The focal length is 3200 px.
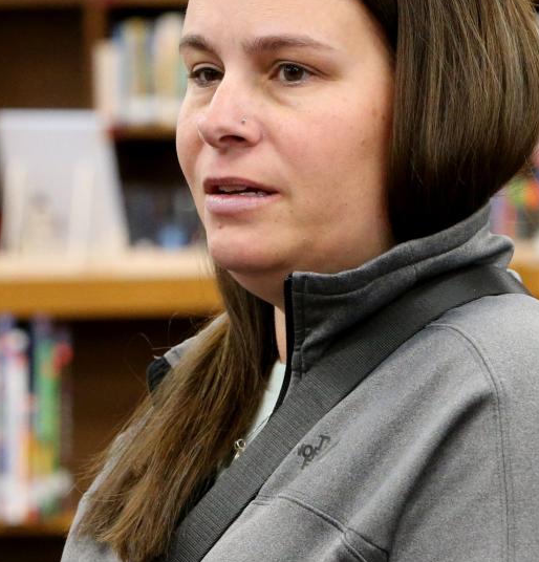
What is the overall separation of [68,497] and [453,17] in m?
3.90

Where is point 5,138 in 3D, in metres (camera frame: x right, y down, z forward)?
(-0.59, -0.32, 7.18)

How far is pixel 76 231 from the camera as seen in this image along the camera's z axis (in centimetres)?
713

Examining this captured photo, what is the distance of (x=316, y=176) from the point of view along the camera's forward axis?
6.85 feet

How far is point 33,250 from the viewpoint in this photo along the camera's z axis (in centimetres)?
702

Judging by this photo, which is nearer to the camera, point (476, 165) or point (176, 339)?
point (476, 165)

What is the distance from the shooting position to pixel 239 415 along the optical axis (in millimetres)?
2436

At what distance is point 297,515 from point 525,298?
223 millimetres

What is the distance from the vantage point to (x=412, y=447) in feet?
6.21

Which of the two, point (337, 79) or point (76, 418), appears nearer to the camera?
point (337, 79)

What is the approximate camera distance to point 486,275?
2116mm

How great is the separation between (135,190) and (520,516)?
8442 mm

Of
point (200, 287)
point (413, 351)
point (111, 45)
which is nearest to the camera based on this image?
point (413, 351)

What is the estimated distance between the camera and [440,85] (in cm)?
205

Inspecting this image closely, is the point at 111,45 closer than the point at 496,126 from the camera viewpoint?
No

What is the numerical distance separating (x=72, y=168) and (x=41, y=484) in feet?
5.18

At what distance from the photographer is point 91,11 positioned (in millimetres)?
10896

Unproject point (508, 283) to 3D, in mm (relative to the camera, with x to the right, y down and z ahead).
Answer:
(158, 2, 2122)

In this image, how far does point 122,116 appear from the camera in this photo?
10.9 meters

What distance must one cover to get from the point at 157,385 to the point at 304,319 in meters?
0.56

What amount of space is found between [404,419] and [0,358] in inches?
148

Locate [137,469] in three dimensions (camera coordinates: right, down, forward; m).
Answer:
(-0.10, 0.14, 2.43)

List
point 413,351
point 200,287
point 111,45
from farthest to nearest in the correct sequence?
point 111,45
point 200,287
point 413,351
